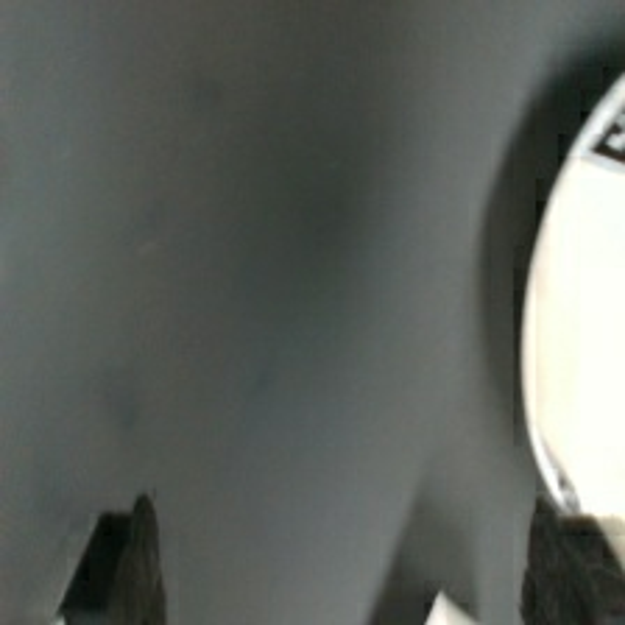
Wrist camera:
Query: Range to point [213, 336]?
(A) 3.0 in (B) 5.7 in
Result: B
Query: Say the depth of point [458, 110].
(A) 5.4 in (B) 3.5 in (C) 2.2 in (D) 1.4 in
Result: A
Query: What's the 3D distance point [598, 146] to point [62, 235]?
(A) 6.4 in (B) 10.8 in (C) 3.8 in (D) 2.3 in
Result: A
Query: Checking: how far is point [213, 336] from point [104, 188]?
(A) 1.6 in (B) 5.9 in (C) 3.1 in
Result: A
